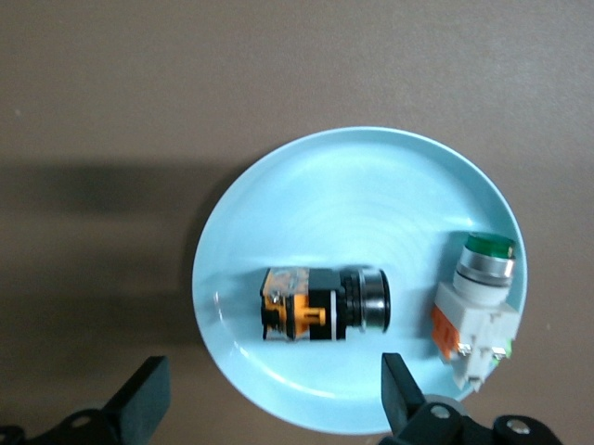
Up or down relative to the camera picture to get the arm pointing at the light blue plate at (384, 198)? Reply in plain English. -> The gripper should go up.
How far should the hand move laterally to line up with the light blue plate at (384, 198)? Round it. Reply in plain English. -> 0.06 meters to the right to line up with the light blue plate at (384, 198).
how much to move the arm left or right and up or down so it lines up with the component at (312, 303)
Round it. Reply in plain English. -> Approximately 0.02 meters to the right and 0.02 meters up.
How far forward is the light blue plate at (384, 198), measured from the fingertips along where the gripper points? Round it. Reply in plain English. -> About 0.04 meters, forward only.
distance camera the component at (312, 303)
Round it. Reply in plain English. -> 0.18 meters from the camera.
